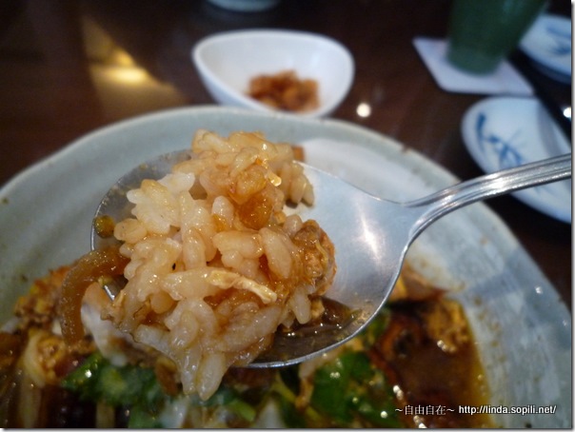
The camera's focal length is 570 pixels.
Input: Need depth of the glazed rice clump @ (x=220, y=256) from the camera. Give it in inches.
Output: 4.2 inches
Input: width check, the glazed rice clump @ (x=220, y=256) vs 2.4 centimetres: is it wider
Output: Yes
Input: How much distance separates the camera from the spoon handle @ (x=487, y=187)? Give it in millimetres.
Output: 123 millimetres
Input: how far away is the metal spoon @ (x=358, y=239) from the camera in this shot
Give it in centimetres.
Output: 12.8 centimetres
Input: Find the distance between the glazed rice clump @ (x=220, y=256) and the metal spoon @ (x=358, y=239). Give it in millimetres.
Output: 35 millimetres
